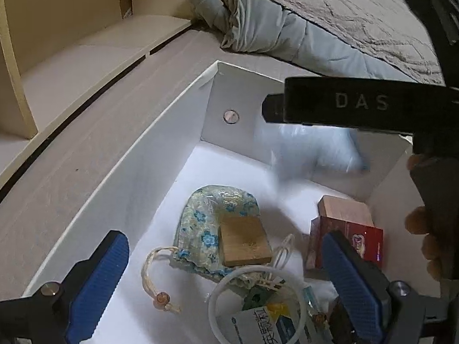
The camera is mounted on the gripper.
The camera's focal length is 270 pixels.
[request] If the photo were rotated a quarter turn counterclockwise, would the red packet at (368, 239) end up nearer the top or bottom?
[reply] top
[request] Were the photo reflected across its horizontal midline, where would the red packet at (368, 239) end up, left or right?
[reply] right
